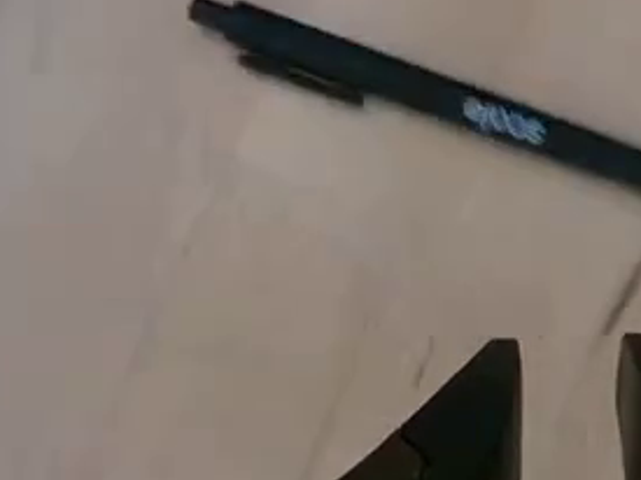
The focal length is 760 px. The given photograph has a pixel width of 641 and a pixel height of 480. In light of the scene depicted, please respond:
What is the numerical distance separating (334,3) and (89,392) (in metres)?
0.106

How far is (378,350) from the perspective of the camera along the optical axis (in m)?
0.179

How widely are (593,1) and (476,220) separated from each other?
6.1 centimetres

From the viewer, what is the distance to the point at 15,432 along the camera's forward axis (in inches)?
7.39

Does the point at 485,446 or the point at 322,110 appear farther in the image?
the point at 322,110

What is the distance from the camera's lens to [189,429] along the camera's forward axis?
7.22 inches

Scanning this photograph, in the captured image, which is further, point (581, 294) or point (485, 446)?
point (581, 294)

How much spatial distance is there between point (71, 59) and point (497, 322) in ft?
0.382

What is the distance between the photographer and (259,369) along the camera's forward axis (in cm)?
18.2

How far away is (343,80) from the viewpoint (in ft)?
0.577

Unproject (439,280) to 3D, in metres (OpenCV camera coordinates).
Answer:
(0.028, 0.010, 0.178)

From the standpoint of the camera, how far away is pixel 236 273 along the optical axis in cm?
18.3

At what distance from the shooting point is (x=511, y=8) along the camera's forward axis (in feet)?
0.583

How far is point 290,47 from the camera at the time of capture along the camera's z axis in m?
0.176

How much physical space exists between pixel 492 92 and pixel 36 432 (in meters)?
0.131

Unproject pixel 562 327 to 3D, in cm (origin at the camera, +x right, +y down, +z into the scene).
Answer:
(5.8, 2.1, 17.4)

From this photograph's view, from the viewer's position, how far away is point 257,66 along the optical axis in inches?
7.18

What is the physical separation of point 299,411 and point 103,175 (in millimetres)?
71

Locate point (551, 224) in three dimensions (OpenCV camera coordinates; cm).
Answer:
(5.5, -0.4, 17.5)

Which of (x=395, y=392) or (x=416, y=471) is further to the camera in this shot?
(x=395, y=392)
